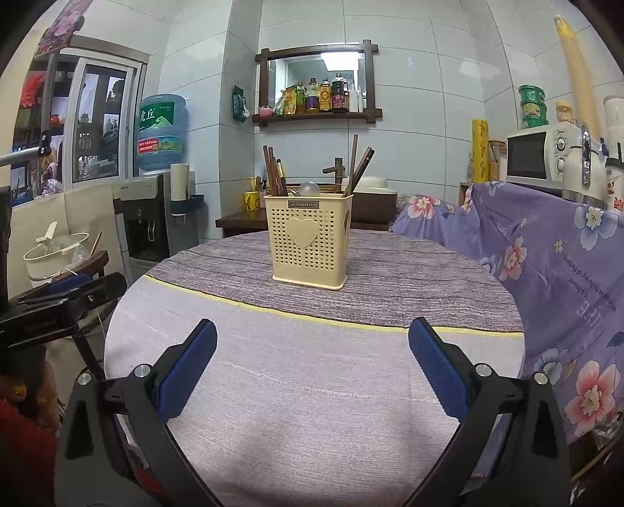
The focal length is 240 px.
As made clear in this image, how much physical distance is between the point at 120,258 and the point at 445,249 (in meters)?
1.43

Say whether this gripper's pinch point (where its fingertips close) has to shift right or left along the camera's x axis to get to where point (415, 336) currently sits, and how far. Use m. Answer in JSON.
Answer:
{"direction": "right", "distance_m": 0.048}

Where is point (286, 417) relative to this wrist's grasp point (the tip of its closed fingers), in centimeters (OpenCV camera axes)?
(-2.3, 10.6, 4.0)

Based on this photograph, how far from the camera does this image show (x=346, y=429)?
155mm

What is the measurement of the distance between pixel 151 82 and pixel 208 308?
1.49 meters

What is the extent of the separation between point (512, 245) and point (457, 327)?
2.074 feet

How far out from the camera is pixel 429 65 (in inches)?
39.66

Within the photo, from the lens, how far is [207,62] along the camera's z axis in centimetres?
89.3

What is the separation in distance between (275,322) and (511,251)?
0.81 m

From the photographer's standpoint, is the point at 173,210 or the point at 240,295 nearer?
the point at 240,295

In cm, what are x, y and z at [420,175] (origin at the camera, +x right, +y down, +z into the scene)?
(63.5, -44.7, 125.9)

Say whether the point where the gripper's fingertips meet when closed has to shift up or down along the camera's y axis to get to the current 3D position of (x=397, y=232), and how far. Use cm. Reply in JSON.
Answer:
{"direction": "up", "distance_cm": 11.4}

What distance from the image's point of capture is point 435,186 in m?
1.26

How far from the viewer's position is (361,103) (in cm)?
115.0

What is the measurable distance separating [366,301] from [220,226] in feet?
3.01

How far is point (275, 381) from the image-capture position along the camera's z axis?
0.698 ft

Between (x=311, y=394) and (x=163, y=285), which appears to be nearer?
(x=311, y=394)

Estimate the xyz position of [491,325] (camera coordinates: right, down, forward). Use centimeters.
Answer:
(25.8, 10.6, 26.3)

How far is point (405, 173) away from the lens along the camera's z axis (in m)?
1.28

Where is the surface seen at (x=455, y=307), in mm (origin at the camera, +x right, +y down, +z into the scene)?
(219, 85, 314)

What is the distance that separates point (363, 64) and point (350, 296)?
1.44 m

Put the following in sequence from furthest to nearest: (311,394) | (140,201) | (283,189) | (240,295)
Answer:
(140,201) > (283,189) > (240,295) > (311,394)

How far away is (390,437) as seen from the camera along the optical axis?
142mm

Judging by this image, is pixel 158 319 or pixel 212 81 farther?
pixel 212 81

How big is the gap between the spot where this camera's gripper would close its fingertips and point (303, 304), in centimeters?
23.7

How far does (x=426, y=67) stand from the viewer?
101.9 cm

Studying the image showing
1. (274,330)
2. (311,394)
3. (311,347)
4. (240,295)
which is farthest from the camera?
(240,295)
